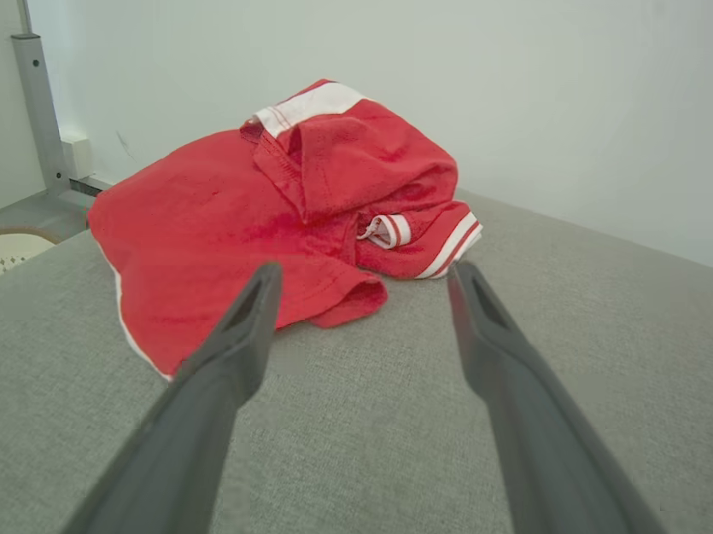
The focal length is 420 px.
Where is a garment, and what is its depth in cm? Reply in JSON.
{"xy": [312, 190], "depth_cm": 27.2}
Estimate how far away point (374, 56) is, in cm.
63.8
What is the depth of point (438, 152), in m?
0.350
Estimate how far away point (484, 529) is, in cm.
18.5
